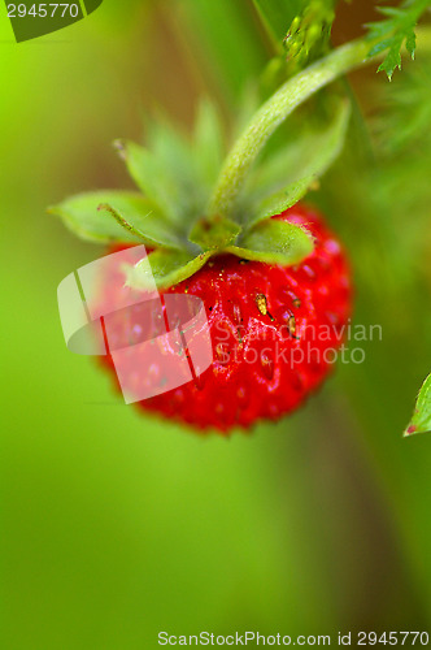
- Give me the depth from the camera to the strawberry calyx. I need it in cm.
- 6.2cm
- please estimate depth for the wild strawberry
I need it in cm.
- 5.6cm
